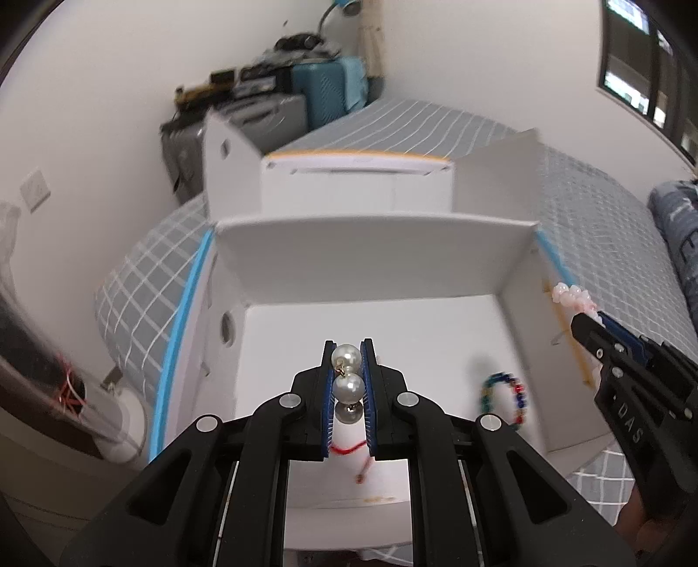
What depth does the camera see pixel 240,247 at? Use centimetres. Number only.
23.9

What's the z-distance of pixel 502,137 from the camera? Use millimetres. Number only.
797

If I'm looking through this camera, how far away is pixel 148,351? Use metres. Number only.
0.266

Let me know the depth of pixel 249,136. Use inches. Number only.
25.3

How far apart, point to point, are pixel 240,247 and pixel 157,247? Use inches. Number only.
10.3

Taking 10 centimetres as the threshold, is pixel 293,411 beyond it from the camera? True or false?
false

